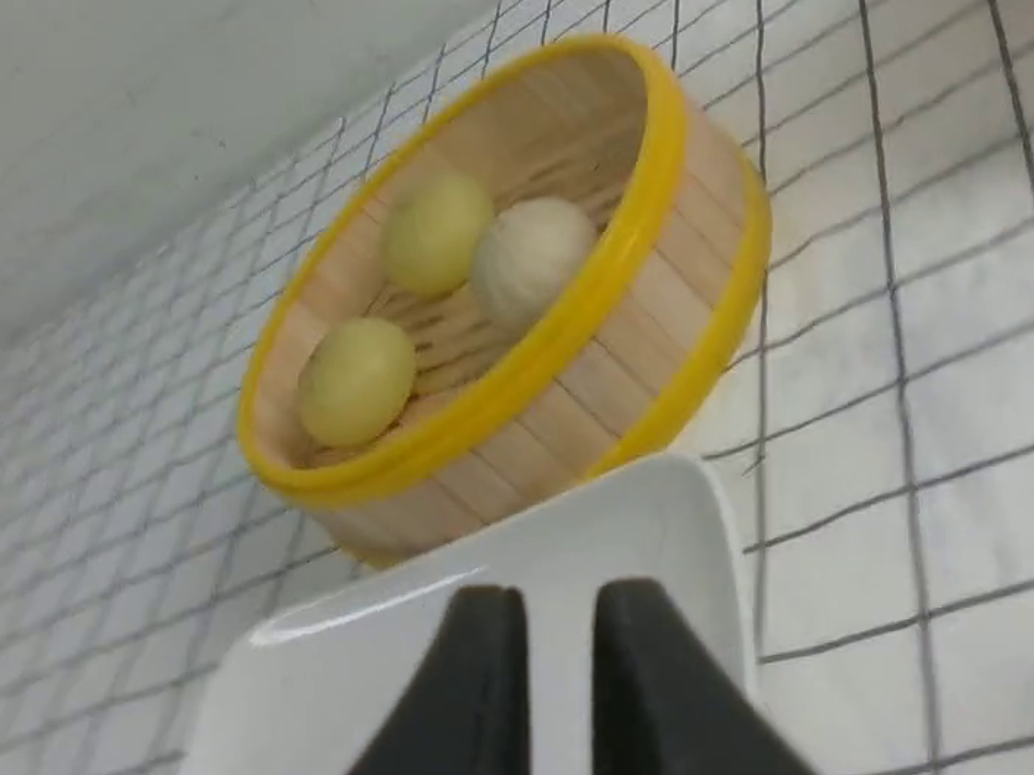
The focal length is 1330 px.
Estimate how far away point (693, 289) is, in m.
0.439
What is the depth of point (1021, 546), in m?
0.328
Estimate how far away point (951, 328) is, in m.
0.390
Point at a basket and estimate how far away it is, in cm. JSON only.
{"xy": [539, 407], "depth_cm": 42.1}
